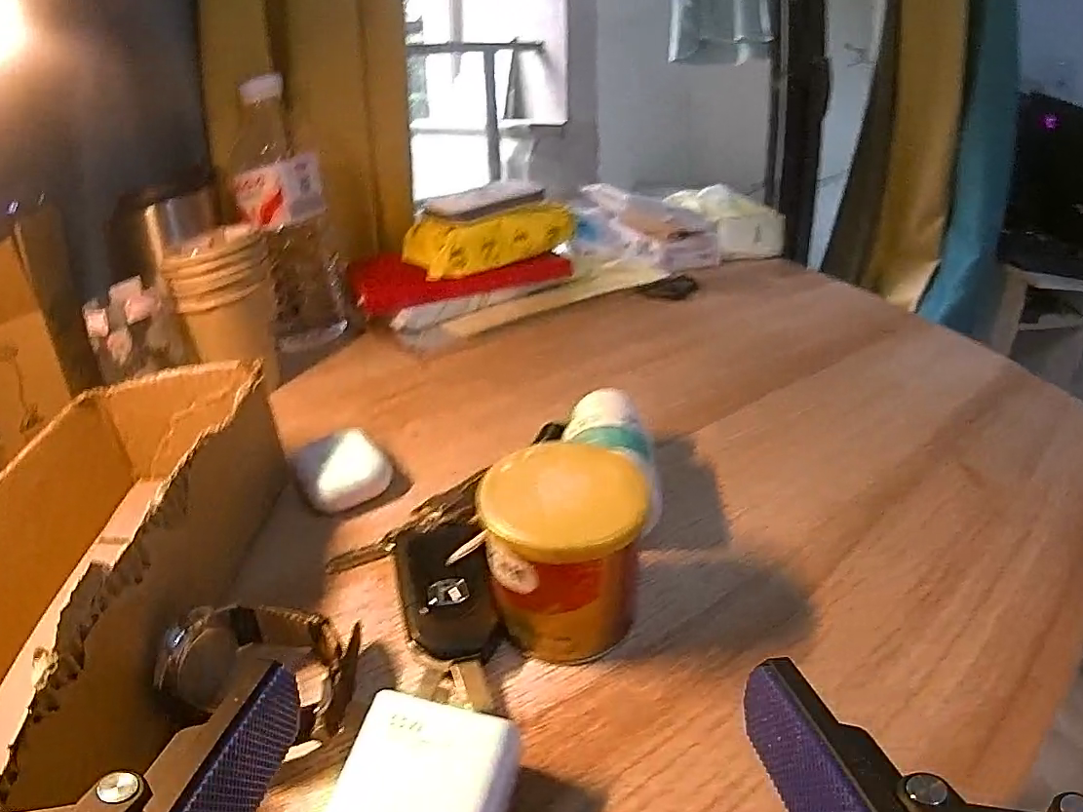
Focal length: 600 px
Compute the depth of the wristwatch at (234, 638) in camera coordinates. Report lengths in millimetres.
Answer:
206
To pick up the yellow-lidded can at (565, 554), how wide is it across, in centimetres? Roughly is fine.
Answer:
5
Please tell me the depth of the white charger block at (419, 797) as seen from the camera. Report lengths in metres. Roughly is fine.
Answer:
0.15
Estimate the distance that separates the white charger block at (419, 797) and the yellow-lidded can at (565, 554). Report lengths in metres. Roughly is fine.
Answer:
0.08
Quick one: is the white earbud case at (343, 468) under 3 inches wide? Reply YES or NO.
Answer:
YES
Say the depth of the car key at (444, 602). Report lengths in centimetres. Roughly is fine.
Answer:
22
